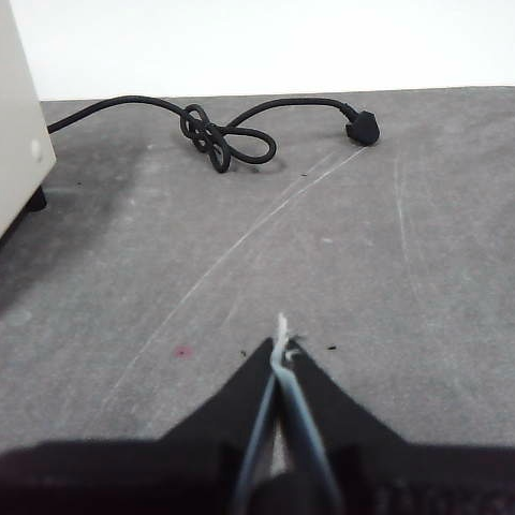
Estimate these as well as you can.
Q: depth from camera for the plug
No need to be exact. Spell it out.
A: five hundred thirty-five millimetres
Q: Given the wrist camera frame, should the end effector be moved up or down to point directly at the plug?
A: up
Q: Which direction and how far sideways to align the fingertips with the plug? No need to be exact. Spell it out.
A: ninety-three millimetres to the right
